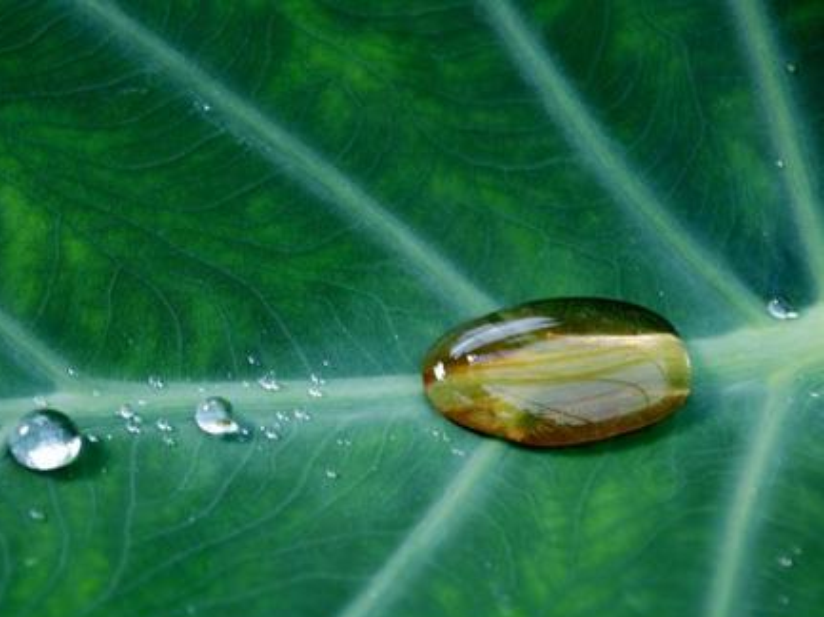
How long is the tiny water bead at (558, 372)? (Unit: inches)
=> I'd put the tiny water bead at (558, 372) at 0.7 in.
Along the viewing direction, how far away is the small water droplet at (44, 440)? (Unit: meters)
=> Its depth is about 0.138 m.
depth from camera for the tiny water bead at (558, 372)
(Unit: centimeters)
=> Around 14.3 cm.
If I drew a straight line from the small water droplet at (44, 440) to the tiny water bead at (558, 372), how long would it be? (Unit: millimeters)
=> approx 36 mm
